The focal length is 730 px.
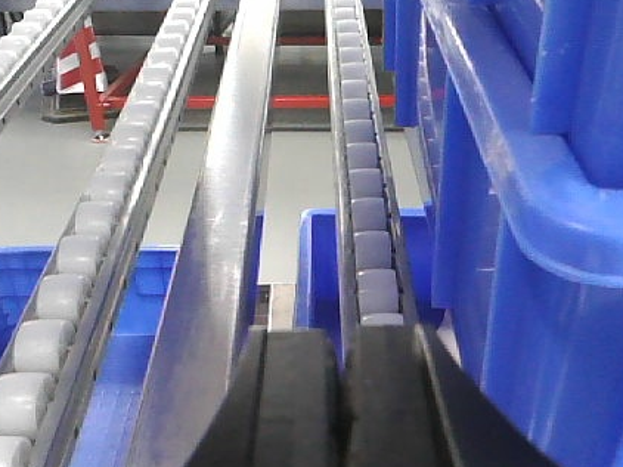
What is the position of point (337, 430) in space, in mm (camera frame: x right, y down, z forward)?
(3, 24, 91)

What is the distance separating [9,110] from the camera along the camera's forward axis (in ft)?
2.180

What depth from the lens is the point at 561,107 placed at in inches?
7.40

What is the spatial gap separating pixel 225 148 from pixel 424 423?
16.20 inches

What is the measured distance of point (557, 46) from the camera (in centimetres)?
18.1

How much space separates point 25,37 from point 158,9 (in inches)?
11.97

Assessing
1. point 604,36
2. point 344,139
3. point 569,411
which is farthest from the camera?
point 344,139

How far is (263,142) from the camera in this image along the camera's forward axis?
0.518m

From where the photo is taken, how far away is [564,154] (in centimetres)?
18.6

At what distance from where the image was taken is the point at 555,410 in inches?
8.92

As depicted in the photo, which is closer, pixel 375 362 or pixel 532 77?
pixel 375 362

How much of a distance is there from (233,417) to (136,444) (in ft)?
0.701

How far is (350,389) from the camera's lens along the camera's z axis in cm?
9.7

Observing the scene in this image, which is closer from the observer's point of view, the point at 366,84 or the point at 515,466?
the point at 515,466

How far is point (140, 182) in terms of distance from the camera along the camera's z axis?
546mm

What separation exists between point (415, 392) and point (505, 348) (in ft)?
0.554

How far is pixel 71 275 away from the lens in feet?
1.443

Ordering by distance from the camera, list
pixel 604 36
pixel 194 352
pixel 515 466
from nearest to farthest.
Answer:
pixel 515 466, pixel 604 36, pixel 194 352

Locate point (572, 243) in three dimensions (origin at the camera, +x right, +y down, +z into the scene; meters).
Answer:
(0.059, 0.002, 0.165)

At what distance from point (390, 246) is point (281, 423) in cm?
36.7

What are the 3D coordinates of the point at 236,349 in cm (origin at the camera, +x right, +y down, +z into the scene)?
(-3.3, 5.1, 32.9)

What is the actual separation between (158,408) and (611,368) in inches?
6.96

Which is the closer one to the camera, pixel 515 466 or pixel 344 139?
pixel 515 466
